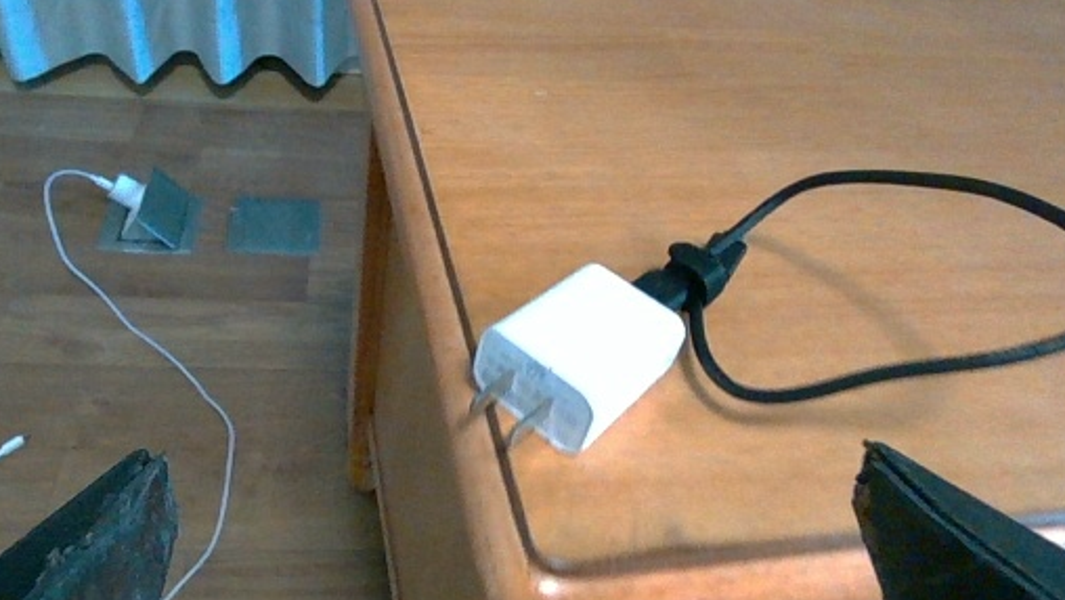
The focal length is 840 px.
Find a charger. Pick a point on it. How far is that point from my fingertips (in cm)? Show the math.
Where the fingertips would meet: at (494, 495), depth ≈ 10.2 cm
Charger: at (581, 349), depth ≈ 22.5 cm
Ahead = object depth - fingertip depth = 22.5 - 10.2 = 12.3 cm
Right of the fingertips ≈ 3.4 cm
Down from the fingertips ≈ -1.3 cm
Straight-line distance = √(ahead² + right² + down²) = √(12.3² + 3.4² + (-1.3)²) = 12.8 cm
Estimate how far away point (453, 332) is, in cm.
26.6
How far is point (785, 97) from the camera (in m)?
0.42
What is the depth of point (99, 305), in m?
1.01
